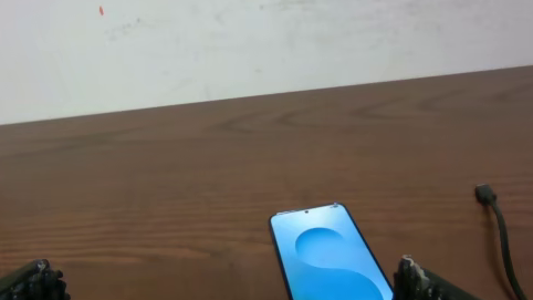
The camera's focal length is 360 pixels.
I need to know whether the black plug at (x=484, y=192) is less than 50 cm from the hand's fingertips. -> Yes.
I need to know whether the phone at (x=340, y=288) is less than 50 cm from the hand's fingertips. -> Yes.
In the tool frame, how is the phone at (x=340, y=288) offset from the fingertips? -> Right 8.1 cm, down 13.1 cm, forward 12.5 cm.
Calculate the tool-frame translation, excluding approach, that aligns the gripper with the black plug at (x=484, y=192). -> Right 24.0 cm, down 10.5 cm.
